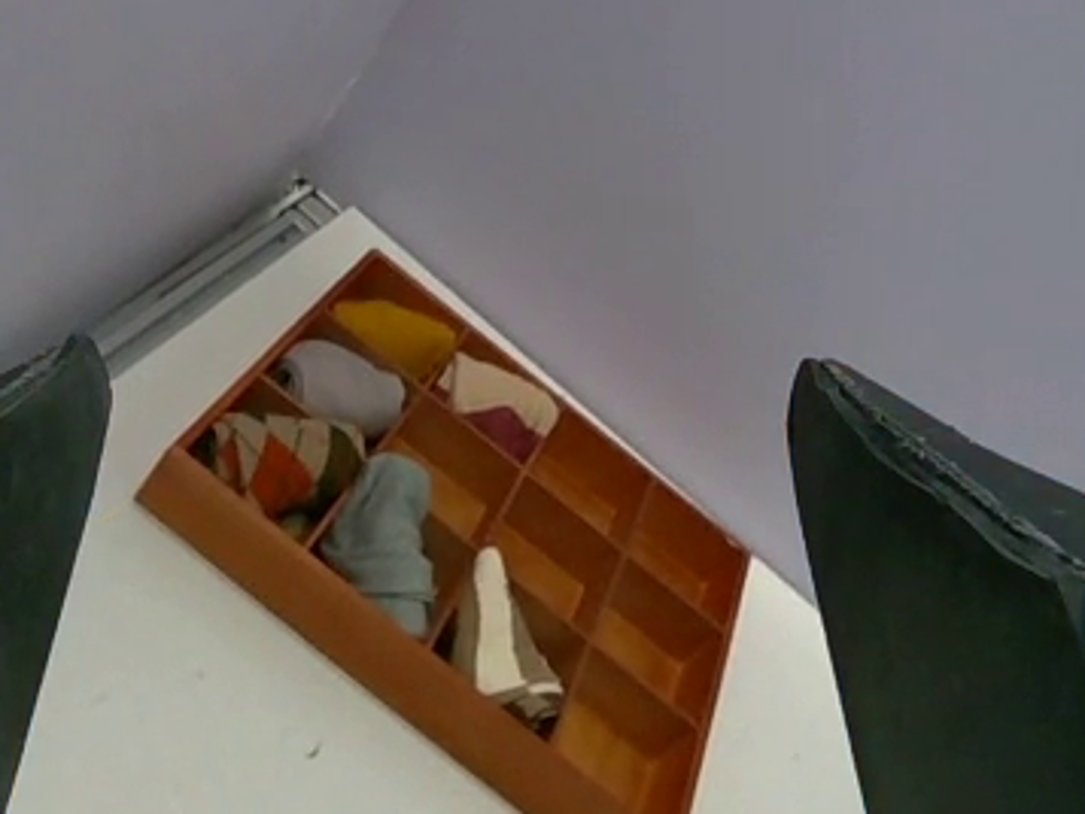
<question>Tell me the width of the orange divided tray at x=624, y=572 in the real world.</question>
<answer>My estimate is 34.6 centimetres.</answer>
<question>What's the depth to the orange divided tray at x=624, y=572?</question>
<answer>The orange divided tray at x=624, y=572 sits about 79.3 centimetres away.</answer>
